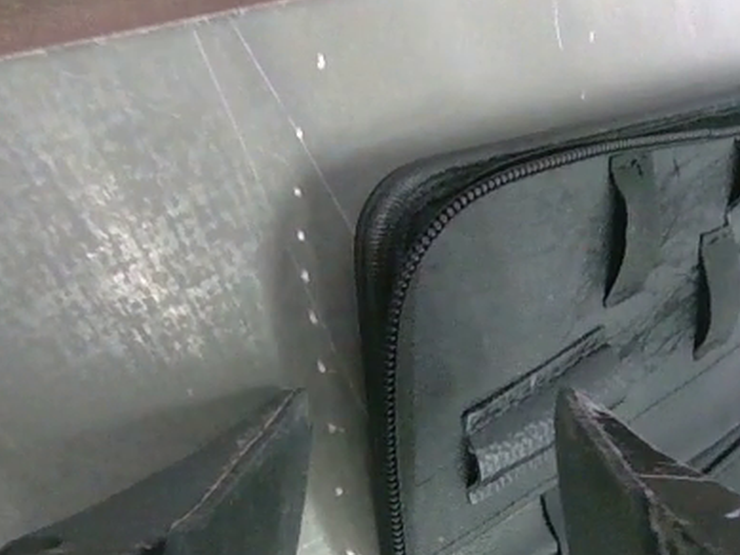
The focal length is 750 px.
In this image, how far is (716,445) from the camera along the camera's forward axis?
243mm

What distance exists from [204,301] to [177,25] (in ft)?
0.163

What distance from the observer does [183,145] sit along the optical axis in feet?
0.453

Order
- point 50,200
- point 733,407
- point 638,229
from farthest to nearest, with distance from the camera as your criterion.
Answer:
point 733,407
point 638,229
point 50,200

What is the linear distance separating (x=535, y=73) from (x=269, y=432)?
12.2cm

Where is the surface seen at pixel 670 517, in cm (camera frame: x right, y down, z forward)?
(3.4, 2.7, 8.0)

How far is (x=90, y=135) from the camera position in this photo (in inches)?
5.05

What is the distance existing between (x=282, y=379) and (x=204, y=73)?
0.060 meters

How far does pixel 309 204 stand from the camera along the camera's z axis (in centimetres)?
15.4

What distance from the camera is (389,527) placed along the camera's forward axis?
0.519ft

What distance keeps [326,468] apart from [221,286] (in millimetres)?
46

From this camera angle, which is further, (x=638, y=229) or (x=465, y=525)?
(x=638, y=229)

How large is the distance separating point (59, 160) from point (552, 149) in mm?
103

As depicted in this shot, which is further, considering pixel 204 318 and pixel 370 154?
pixel 370 154

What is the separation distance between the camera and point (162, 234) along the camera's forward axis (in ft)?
0.446

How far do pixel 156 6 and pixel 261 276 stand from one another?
0.169ft

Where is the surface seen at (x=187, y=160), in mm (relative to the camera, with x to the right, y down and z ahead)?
(-33, -21, 139)

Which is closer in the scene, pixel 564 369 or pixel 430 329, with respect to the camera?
pixel 430 329

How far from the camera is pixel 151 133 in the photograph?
0.135 m

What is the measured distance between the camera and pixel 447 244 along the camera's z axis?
16.0cm

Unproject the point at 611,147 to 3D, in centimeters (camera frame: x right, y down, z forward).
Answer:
(6.0, -3.2, 18.2)

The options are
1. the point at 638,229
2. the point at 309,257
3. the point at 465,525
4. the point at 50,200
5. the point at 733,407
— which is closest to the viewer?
the point at 50,200

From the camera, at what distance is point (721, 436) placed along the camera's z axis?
24.5cm
